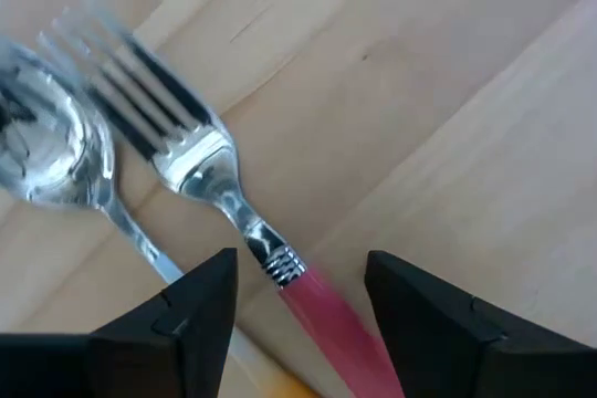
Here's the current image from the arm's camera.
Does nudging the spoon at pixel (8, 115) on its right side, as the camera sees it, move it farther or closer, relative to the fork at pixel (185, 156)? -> farther
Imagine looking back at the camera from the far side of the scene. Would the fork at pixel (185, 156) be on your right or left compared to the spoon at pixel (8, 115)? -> left
